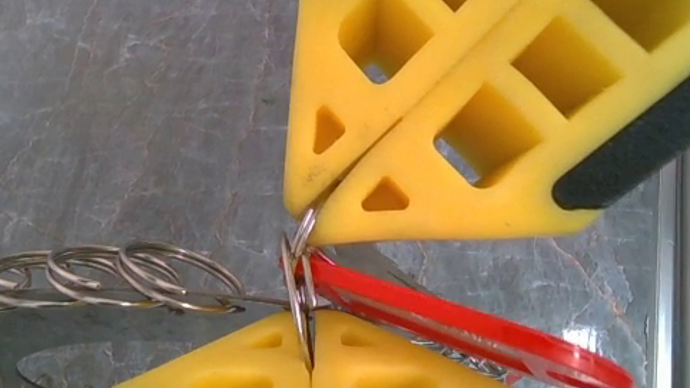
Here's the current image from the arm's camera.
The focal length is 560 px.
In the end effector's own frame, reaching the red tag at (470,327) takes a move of 2.0 centimeters right, 1.8 centimeters up and 1.5 centimeters back.
